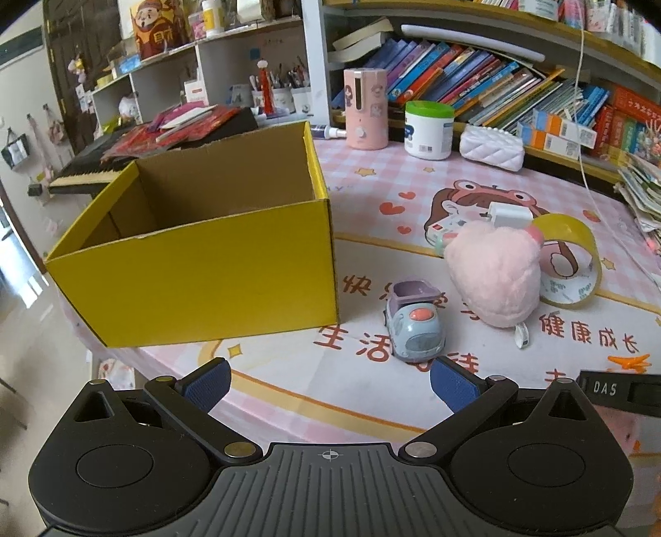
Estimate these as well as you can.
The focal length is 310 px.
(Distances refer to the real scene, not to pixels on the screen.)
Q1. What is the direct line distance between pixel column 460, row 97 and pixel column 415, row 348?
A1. 599mm

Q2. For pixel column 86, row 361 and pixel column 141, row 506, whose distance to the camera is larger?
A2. Pixel column 86, row 361

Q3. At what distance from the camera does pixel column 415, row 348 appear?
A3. 211mm

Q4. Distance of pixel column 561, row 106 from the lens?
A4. 437mm

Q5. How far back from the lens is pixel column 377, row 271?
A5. 304mm

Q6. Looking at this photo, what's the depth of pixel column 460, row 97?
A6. 538mm

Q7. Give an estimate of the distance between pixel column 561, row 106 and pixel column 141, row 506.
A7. 782mm

